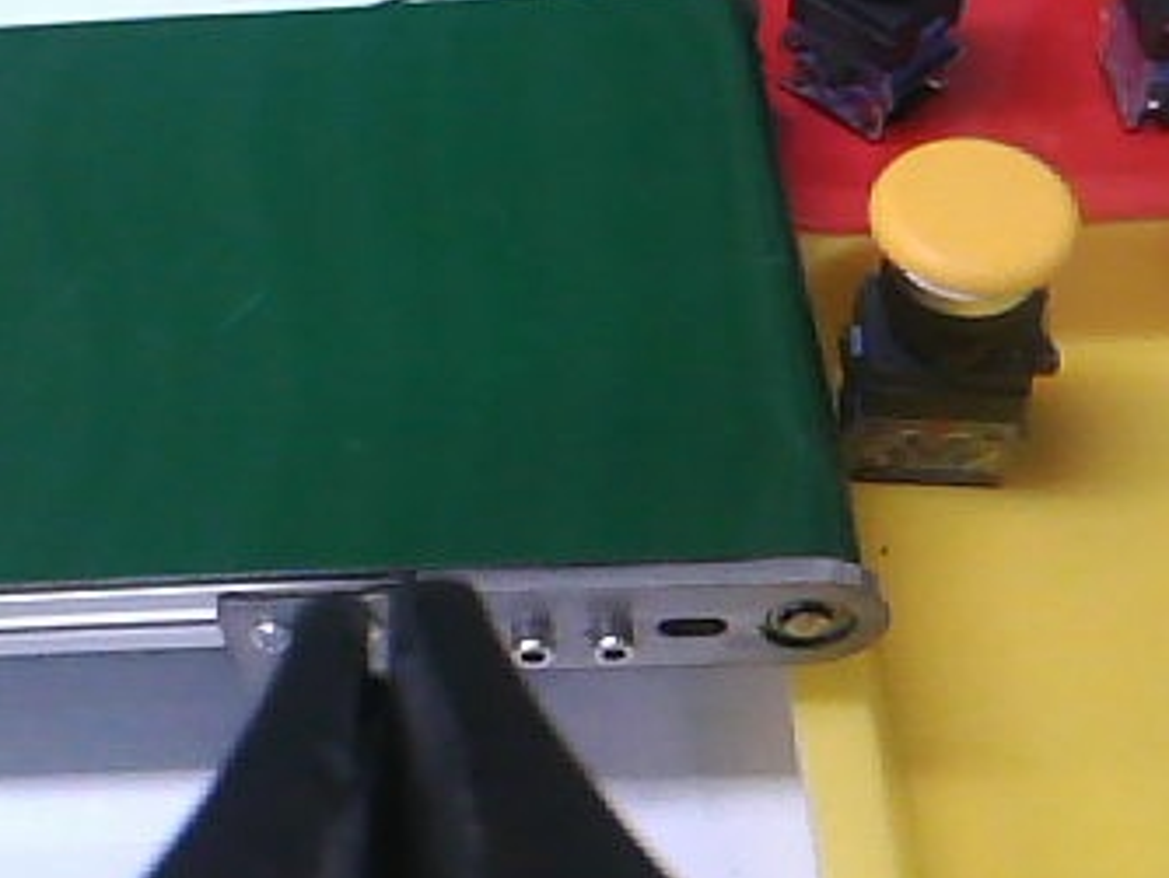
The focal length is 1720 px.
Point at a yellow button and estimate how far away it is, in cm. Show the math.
Position in the image: (967, 208)
Edges: (883, 174), (1062, 263)
Apparent size = √((1062 − 883)² + (263 − 174)²) = 200 px
True size ≈ 3.6 cm
Depth = focal length × true size ÷ apparent size = 1720 × 3.6 ÷ 200 = 31.0 cm
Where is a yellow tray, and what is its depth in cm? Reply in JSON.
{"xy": [1163, 767], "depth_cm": 32.8}
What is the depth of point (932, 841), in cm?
32.5
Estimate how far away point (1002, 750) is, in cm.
33.4
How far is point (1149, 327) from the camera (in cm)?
39.2
